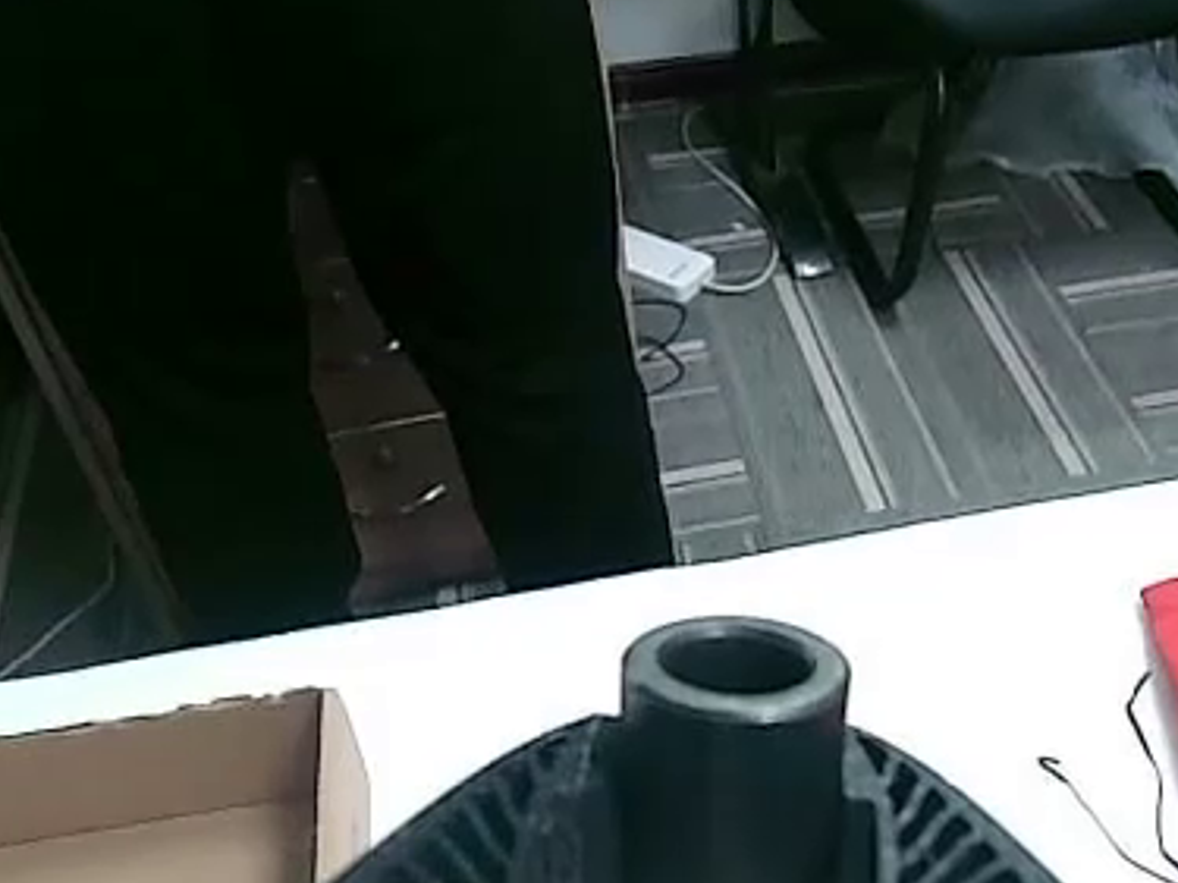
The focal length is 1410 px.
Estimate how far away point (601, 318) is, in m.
0.947
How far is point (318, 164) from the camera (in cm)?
83.8
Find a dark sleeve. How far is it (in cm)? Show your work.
Pixel: (733, 878)
Endpoints: (621, 841), (841, 856)
Apparent span = sqrt((841 - 621)**2 + (856 - 841)**2) = 221 px
Physical span ~ 2.2 cm
Depth = focal length * physical span / apparent span = 1410 * 2.2 / 221 = 14.0 cm
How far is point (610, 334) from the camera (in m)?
0.963
